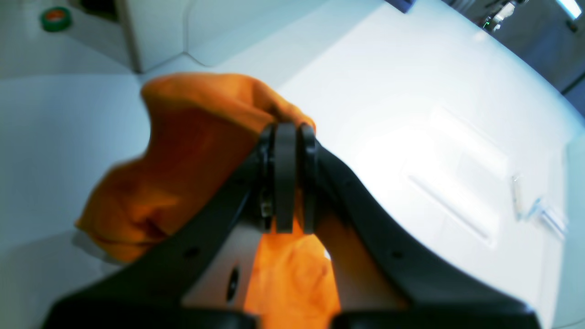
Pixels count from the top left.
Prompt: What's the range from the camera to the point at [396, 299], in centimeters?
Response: 4.9 cm.

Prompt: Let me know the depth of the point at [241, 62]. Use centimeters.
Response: 49.6 cm.

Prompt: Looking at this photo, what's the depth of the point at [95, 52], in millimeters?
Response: 401 mm.

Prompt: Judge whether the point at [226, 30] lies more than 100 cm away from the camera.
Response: No.

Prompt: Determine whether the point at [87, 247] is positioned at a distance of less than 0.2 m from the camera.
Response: No.

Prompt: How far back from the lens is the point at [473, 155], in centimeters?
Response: 60.2 cm.

